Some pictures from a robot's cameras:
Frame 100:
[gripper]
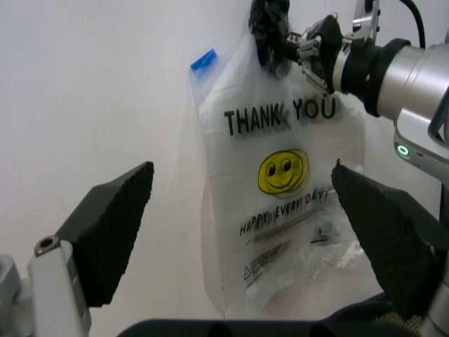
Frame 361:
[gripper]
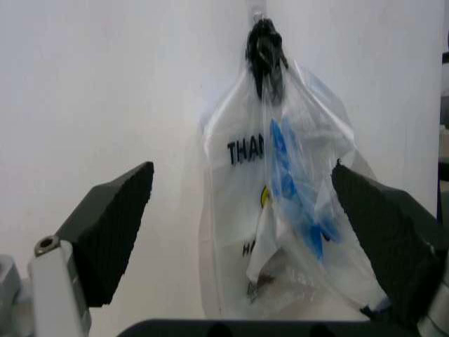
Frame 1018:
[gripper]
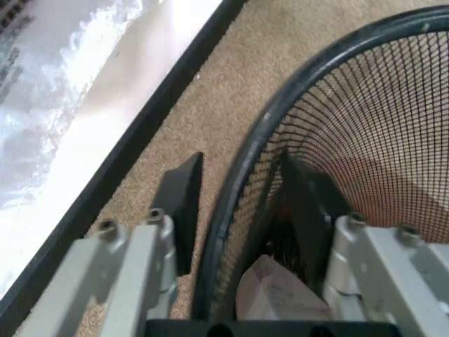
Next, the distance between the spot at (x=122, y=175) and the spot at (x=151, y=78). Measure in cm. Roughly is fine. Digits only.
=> 12
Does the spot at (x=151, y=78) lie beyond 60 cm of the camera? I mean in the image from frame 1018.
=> no
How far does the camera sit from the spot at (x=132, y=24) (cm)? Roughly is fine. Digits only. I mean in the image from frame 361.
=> 39
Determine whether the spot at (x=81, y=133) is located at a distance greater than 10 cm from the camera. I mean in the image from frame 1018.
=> yes
